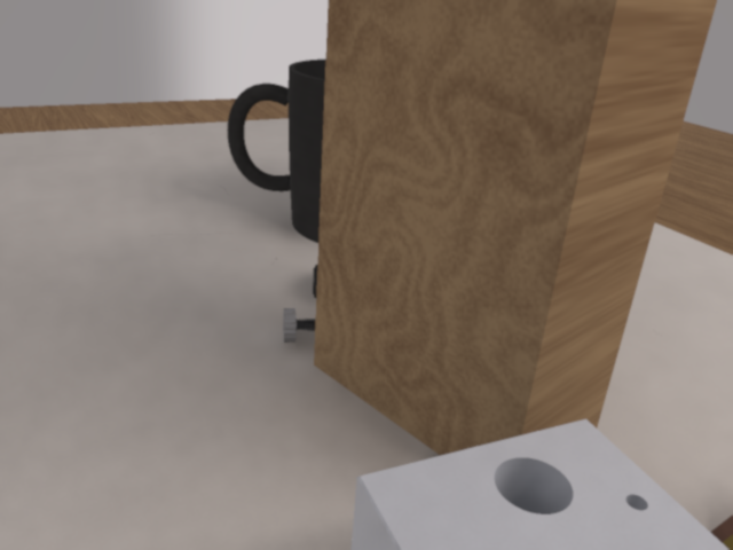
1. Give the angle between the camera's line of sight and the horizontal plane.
26°
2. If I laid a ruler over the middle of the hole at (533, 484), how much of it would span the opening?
1.8 centimeters
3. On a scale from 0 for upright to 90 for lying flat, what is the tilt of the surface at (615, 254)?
0°
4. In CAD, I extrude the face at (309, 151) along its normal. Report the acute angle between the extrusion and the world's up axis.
88°
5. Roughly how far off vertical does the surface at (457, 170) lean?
0°
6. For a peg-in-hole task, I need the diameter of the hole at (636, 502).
0.5 centimeters
